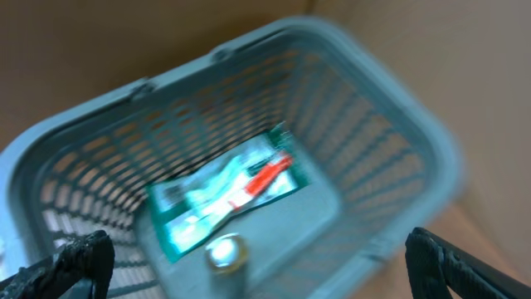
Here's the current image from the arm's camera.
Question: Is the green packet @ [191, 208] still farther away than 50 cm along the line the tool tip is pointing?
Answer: No

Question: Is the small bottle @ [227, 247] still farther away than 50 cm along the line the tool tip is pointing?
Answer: No

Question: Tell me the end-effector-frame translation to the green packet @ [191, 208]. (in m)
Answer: The TCP reaches the green packet @ [191, 208] after a tool-frame translation of 0.130 m to the left, 0.222 m down and 0.301 m forward.

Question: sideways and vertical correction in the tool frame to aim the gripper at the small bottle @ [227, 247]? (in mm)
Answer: To center the small bottle @ [227, 247] on the tool axis, the gripper moves 57 mm to the left and 232 mm down.

